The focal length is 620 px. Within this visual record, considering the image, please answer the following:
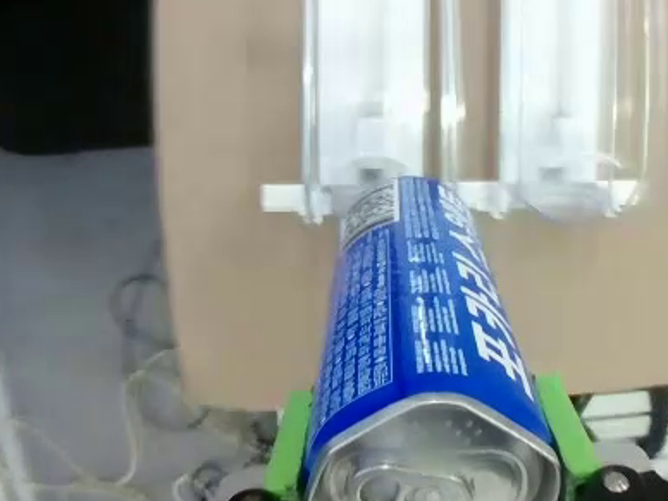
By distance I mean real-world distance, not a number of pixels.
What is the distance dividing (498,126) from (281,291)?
7.03 inches

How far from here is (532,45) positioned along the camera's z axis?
35.9cm

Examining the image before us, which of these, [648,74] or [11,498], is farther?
[11,498]

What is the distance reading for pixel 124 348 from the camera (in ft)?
4.66

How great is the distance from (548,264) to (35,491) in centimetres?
165.7

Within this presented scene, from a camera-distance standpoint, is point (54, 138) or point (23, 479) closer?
point (54, 138)

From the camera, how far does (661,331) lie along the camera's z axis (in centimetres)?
41.4

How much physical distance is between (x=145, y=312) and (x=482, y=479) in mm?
1369

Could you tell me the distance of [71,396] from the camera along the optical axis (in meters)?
1.46

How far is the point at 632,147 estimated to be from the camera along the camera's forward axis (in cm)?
37.9

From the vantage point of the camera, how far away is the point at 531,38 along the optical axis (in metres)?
0.36

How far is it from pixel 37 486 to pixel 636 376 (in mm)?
1645

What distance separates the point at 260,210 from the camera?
0.40 meters

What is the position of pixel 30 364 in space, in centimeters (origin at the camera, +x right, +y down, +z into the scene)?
(-78.1, 28.5, 144.8)

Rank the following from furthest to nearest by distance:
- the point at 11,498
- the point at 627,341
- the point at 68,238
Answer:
the point at 11,498
the point at 68,238
the point at 627,341

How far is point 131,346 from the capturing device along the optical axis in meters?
1.42

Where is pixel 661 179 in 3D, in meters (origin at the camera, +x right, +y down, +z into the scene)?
(0.224, -0.049, 0.384)

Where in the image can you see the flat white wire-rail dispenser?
(548, 6)
